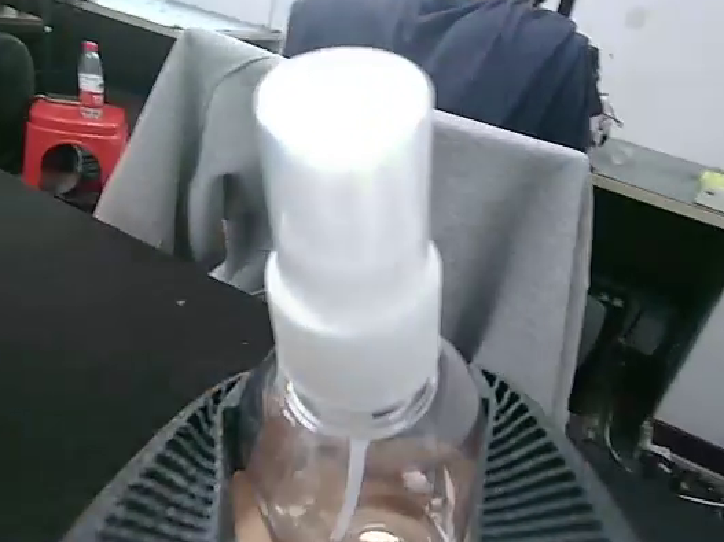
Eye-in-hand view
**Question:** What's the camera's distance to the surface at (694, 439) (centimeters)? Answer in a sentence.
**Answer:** Looking through the camera, the surface at (694, 439) is about 155.3 cm away.

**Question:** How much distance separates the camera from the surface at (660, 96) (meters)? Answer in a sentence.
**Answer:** Relative to the camera, the surface at (660, 96) sits at a depth of 1.536 m.

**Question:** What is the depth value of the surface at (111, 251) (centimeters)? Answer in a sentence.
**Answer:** The surface at (111, 251) has a depth from the camera of 56.4 cm.

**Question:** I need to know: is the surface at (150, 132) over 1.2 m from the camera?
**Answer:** No.

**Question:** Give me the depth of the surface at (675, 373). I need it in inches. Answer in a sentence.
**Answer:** The distance between the lens and the surface at (675, 373) is 60.6 in.

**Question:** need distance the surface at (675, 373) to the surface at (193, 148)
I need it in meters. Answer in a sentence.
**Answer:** Measured in 3D, the distance from the surface at (675, 373) to the surface at (193, 148) is 1.312 m.

